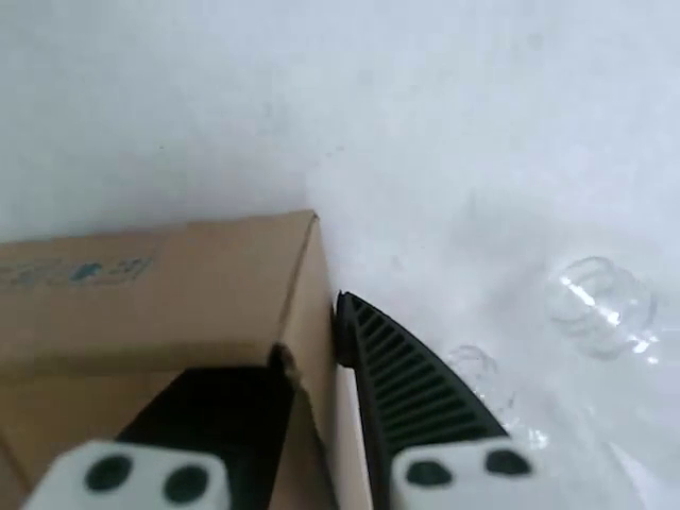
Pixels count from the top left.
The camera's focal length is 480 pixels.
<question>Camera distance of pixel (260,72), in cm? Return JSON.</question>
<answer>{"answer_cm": 12.3}</answer>
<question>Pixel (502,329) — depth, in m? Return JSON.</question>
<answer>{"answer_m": 0.162}</answer>
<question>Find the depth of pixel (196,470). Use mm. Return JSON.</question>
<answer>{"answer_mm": 74}</answer>
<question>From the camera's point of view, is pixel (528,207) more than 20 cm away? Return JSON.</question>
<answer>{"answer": false}</answer>
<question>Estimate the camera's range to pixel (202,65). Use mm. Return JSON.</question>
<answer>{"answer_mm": 121}</answer>
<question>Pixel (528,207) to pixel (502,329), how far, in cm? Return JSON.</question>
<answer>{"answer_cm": 4.5}</answer>
